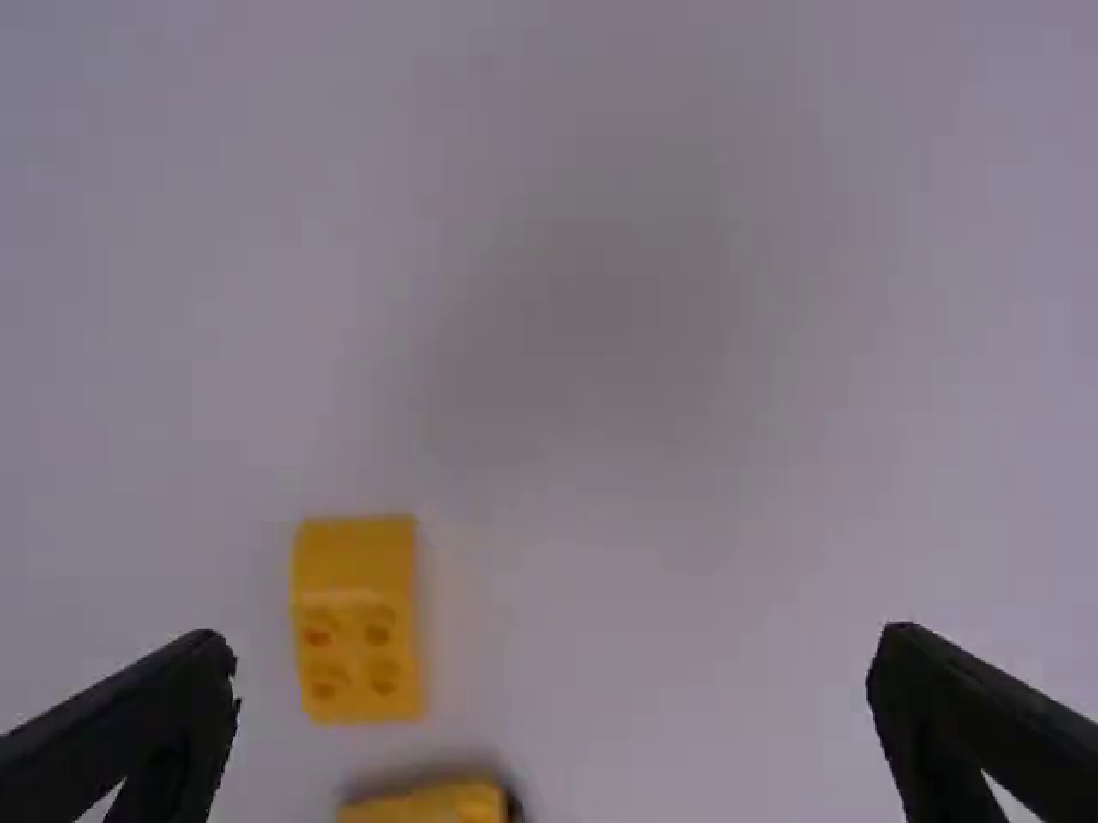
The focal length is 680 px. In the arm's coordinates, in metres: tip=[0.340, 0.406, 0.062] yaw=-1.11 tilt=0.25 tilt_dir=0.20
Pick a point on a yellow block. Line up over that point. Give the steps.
Yellow block: at (352, 582)
Where the gripper would land: (533, 472)
Error right in the image ≈ -0.048 m
Error up in the image ≈ -0.023 m
Image right, in the arm's axes = (cos(yaw), sin(yaw)) = (cos(-1.11), sin(-1.11)) = (0.445, -0.896)
Image up, in the arm's axes = (-sin(yaw), cos(yaw)) = (0.896, 0.445)
Move = error right × image right + error up × image up = -0.048 × (0.445, -0.896) + (-0.023) × (0.896, 0.445) = (-0.042, 0.033) m
New position = tip + move = (0.340, 0.406) + (-0.042, 0.033) = (0.298, 0.439) m
Distance to move = √((-0.042)² + 0.033²) = 0.053 m
Lined up already (within 0.02 m)? 0.053 ≥ 0.02, so no
